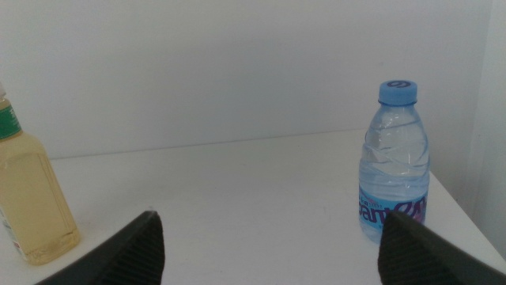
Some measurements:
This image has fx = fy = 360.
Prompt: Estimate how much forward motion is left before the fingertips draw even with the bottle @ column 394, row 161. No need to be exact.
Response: About 21 cm

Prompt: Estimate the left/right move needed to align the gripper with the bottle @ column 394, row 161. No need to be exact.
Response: Right 13 cm

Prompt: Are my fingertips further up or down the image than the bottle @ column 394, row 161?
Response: Down

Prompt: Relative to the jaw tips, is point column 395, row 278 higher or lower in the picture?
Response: Lower

